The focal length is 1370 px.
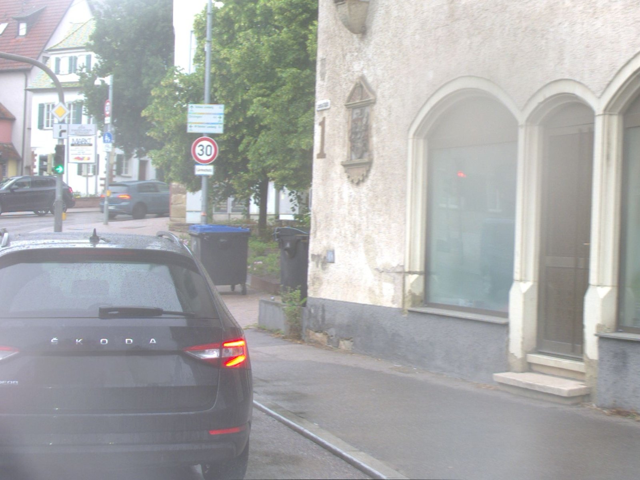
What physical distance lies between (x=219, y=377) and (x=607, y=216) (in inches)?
206

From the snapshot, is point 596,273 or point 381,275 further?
point 381,275

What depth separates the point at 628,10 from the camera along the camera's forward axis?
427 inches

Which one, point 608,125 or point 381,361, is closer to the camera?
point 608,125

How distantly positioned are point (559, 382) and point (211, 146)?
1914 centimetres

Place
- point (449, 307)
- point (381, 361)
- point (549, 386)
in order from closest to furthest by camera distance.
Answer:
point (549, 386)
point (449, 307)
point (381, 361)

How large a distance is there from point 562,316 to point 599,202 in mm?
1323

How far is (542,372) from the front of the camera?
12.1 m

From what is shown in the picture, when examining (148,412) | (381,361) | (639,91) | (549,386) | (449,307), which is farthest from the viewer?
(381,361)

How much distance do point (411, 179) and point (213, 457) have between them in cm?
824

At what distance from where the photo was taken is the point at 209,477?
669cm

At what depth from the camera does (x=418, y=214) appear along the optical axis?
14.4 m

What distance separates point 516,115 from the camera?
12.9m

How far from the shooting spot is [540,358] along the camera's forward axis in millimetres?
12081

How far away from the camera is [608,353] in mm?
11023

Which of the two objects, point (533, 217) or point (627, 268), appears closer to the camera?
point (627, 268)

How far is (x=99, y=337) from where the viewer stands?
668 cm

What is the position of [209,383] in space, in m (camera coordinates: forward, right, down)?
(6.65, -0.53, 0.69)

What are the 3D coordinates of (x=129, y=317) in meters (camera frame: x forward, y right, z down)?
(6.69, -0.93, 0.37)

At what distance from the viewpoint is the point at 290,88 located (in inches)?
1060

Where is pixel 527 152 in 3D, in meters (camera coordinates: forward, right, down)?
(12.19, 1.85, -0.78)

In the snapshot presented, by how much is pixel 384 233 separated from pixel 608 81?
4618 mm

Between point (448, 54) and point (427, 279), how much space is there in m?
2.33
